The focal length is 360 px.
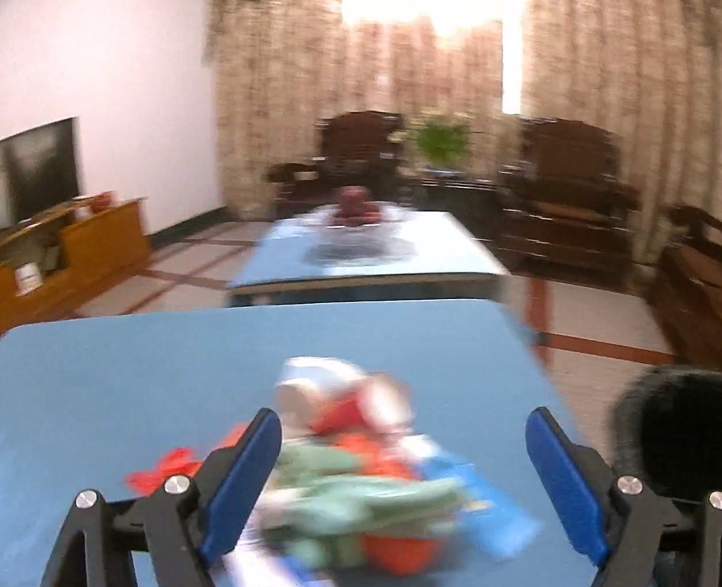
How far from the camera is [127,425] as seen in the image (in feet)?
1.128

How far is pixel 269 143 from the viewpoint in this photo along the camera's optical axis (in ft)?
10.964

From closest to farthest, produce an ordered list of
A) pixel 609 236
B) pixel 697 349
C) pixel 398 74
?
pixel 697 349, pixel 609 236, pixel 398 74

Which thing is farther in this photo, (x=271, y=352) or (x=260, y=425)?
(x=271, y=352)

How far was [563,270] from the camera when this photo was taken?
192.7 centimetres

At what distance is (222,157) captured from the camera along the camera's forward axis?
3.670 metres

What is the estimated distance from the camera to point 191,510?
6.4cm

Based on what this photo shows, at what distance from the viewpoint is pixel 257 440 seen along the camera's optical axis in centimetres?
9.5

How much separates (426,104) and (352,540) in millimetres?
2932

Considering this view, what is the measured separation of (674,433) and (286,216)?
2.533 m

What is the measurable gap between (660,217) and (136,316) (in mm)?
3113

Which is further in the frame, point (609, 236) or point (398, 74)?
point (398, 74)

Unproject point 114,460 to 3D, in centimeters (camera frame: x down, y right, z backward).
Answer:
(17.3, -28.1, -29.2)

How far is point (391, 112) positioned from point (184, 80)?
2.304m

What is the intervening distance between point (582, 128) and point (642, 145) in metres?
0.524

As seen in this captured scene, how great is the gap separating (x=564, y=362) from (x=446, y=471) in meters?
1.138

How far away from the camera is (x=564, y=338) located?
130.3cm

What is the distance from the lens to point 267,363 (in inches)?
17.74

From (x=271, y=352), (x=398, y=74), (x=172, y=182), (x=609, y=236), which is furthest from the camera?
(x=172, y=182)

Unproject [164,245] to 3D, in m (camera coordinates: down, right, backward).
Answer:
(-0.509, -2.004, -3.212)

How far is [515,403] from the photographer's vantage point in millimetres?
347

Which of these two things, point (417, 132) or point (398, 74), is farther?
point (398, 74)

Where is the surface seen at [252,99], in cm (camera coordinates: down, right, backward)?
(-202.7, -118.8, -322.7)
